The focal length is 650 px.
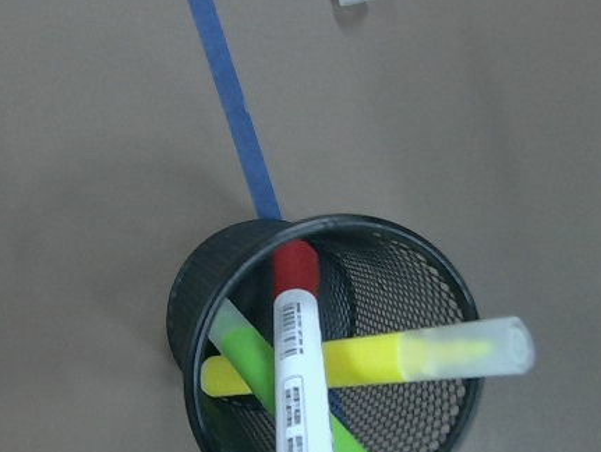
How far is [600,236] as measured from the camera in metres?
0.33

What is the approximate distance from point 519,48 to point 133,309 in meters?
0.21

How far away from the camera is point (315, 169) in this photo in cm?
28.1

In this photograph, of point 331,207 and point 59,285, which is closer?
point 59,285

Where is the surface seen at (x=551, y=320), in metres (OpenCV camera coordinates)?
(0.121, 0.046, 0.319)

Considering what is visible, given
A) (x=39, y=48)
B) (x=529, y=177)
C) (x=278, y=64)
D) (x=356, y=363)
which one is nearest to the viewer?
(x=356, y=363)

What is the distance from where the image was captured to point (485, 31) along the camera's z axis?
303mm

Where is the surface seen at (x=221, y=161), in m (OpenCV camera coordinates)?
(-0.033, -0.027, 0.269)

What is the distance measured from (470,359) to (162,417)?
0.14 metres

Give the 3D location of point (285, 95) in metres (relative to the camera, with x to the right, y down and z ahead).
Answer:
(-0.007, -0.055, 0.276)

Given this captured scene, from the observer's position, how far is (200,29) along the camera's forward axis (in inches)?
10.40

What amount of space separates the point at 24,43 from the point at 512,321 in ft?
0.66

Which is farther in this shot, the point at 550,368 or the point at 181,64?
the point at 550,368

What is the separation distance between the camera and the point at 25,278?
9.74 inches

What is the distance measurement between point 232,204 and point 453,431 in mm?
127

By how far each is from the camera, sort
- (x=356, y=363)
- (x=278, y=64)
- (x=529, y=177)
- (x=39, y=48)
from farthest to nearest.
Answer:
(x=529, y=177) > (x=278, y=64) > (x=39, y=48) > (x=356, y=363)

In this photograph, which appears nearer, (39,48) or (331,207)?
(39,48)

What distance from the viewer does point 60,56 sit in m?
0.25

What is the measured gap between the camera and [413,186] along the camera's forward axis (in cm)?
29.5

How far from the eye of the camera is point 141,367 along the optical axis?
0.858 ft

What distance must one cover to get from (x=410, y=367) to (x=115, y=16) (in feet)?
0.58

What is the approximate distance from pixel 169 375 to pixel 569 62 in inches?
9.25

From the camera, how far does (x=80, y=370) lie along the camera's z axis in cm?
25.4
